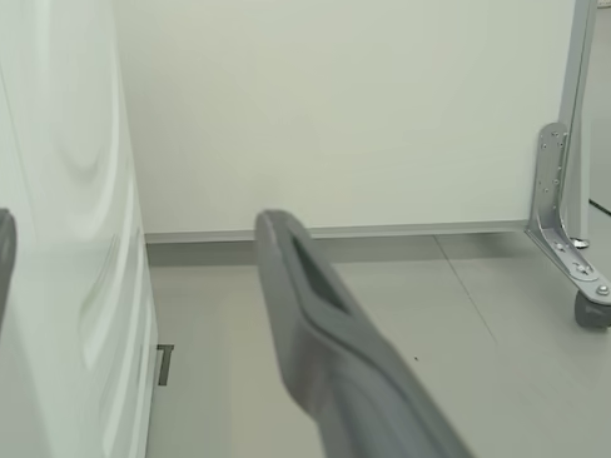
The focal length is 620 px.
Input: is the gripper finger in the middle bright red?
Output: no, it's dark grey
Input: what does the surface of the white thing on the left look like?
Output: it's smooth and glossy with curved, molded ridges.
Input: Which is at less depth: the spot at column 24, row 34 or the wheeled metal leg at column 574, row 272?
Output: the spot at column 24, row 34
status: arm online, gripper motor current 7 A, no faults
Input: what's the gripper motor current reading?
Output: the gripper motor current is 7 A.
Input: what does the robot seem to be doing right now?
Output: it's not clear, but the gripper is empty and held out beside a white molded object.
